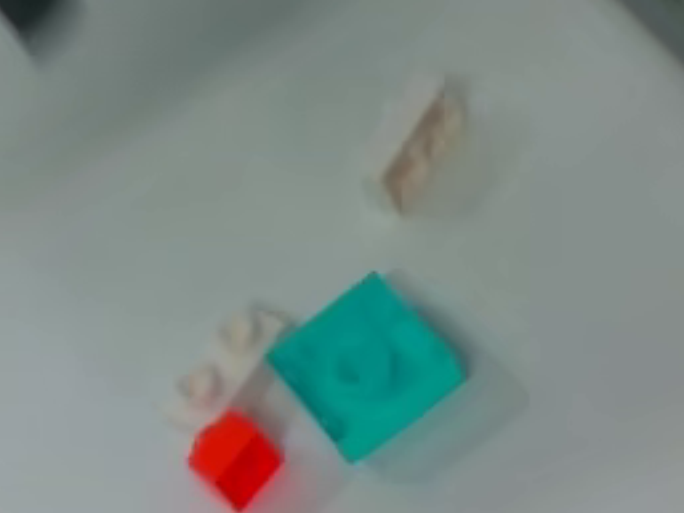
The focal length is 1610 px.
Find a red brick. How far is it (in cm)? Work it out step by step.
Location: (235, 461)
Edges: (205, 427), (265, 487)
Apparent size = sqrt((265 - 205)^2 + (487 - 427)^2) = 85 px
Real size ≈ 1.9 cm
Distance = focal length * real size / apparent size = 1610 * 1.9 / 85 = 36.0 cm
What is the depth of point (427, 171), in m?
0.380
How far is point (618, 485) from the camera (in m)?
0.318
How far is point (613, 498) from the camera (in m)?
0.317
